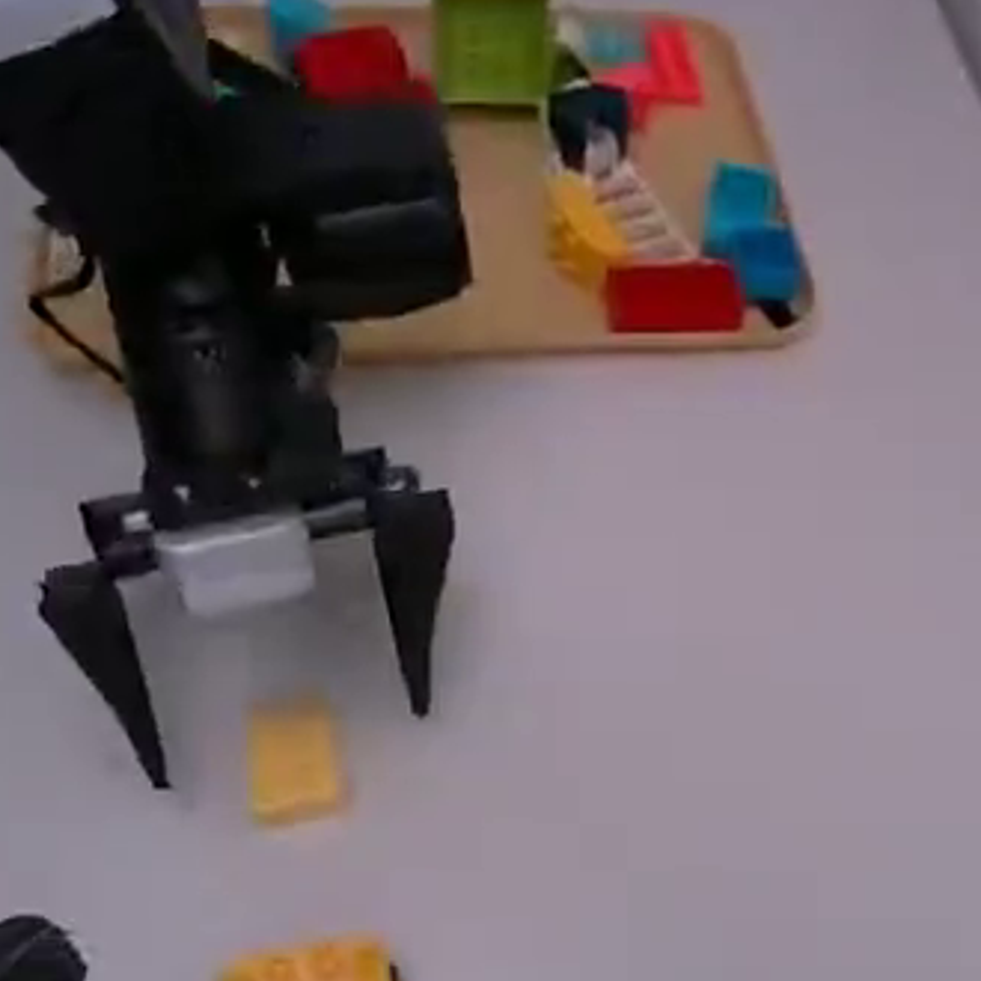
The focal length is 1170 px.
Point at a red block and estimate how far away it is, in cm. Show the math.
Location: (673, 298)
Opposite edges: (604, 302), (738, 294)
Size in pixels = √((738 - 604)² + (302 - 294)²) = 134 px
Actual size ≈ 6.6 cm
Distance = focal length × actual size / size in pixels = 1170 × 6.6 / 134 = 57.6 cm
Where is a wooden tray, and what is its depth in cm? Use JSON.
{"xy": [536, 325], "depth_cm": 57.1}
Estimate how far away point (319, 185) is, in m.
0.36
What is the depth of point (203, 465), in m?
0.36
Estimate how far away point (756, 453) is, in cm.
55.0
